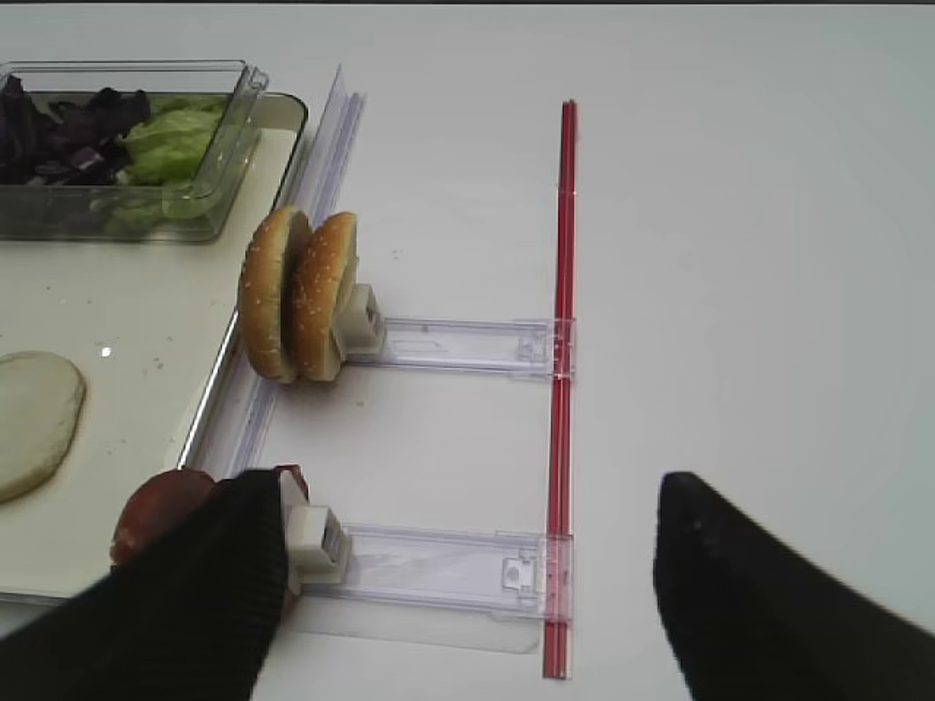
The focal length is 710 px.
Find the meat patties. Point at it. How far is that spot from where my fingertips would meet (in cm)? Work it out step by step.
Where the fingertips would meet: pixel (470, 525), depth ≈ 11.9 cm
Meat patties: pixel (161, 511), depth ≈ 29.0 cm
Ahead = object depth - fingertip depth = 29.0 - 11.9 = 17.1 cm
Right of the fingertips ≈ -12.5 cm
Down from the fingertips ≈ 4.1 cm
Straight-line distance = sqrt(ahead^2 + right^2 + down^2) = sqrt(17.1^2 + (-12.5)^2 + 4.1^2) = 21.6 cm
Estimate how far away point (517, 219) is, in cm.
46.9
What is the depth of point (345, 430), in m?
0.382
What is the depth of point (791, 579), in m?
0.084
